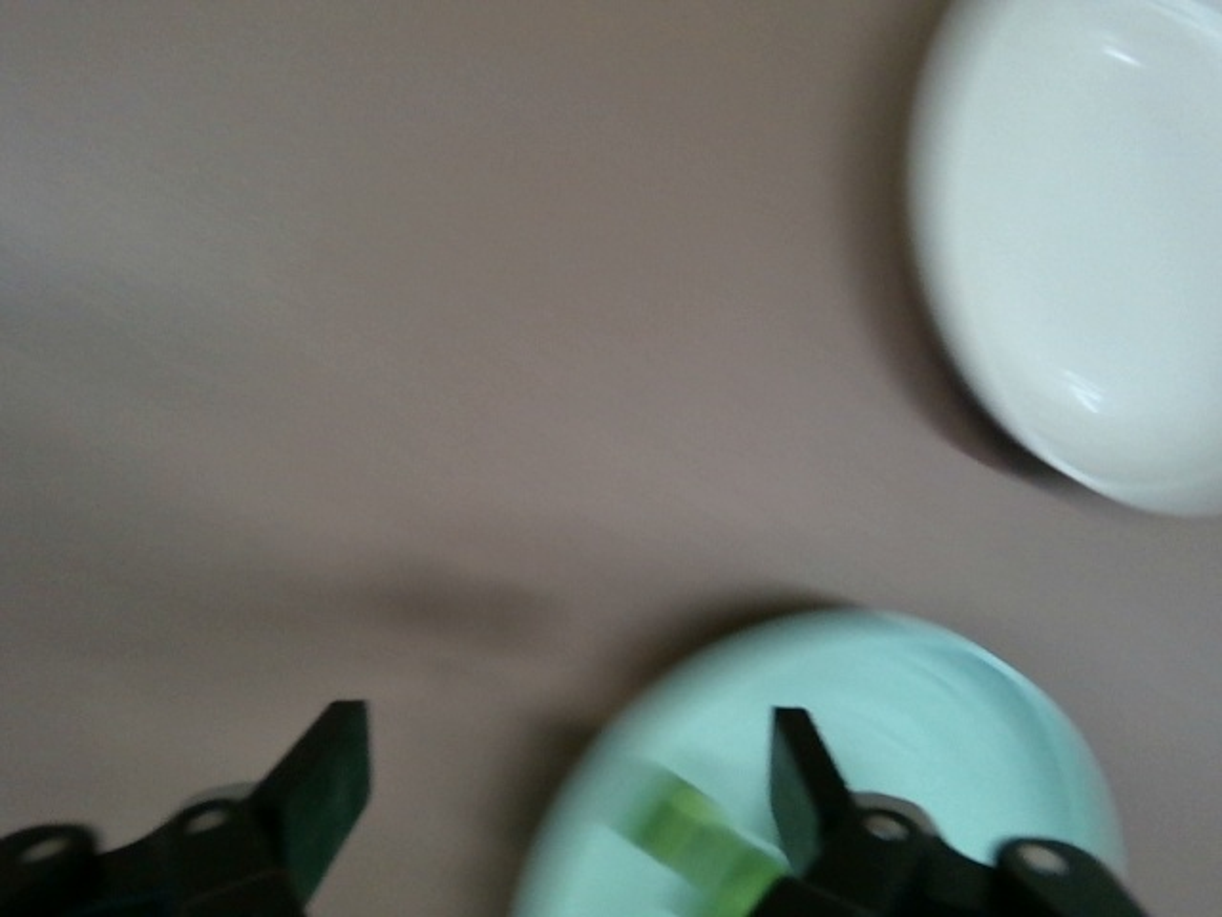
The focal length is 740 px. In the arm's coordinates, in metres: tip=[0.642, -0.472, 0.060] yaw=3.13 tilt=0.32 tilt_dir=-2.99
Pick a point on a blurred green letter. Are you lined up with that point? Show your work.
Blurred green letter: at (690, 837)
Spot straight below the gripper: (520, 670)
Offset right in the image ≈ 0.051 m
Offset up in the image ≈ -0.057 m
Image right, in the arm's axes = (cos(yaw), sin(yaw)) = (cos(3.13), sin(3.13)) = (-1.000, 0.012)
Image up, in the arm's axes = (-sin(yaw), cos(yaw)) = (-0.012, -1.000)
Move = offset right × image right + offset up × image up = 0.051 × (-1.000, 0.012) + (-0.057) × (-0.012, -1.000) = (-0.050, 0.058) m
Target = tip + move = (0.642, -0.472) + (-0.050, 0.058) = (0.592, -0.414) m
Distance to move = √((-0.050)² + 0.058²) = 0.077 m
Lined up (within 0.02 m)? 0.077 ≥ 0.02, so no
